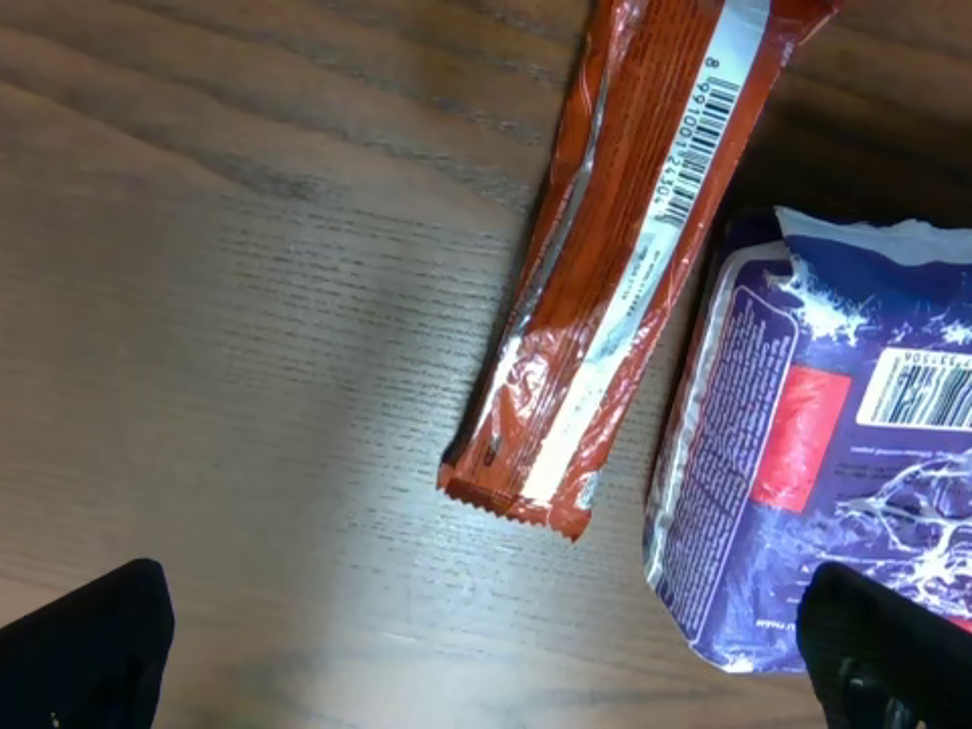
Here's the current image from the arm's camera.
Input: Give me the depth of the purple packet seen at <902, 487>. Reply in plain English.
Output: In camera coordinates, the purple packet seen at <902, 487> has a depth of 14.9 cm.
Input: How far are you from the orange bar seen at <628, 264>? Measure from the fingertips. Reply in plain English.
Output: Measured from the fingertips, the orange bar seen at <628, 264> is 9.0 cm away.
Input: how much do we shift the wrist sideways to center the fingers on the purple packet seen at <902, 487>
Reply in plain English.
Output: The arm's lateral step to align the jaws with the purple packet seen at <902, 487> is 9.7 cm right.
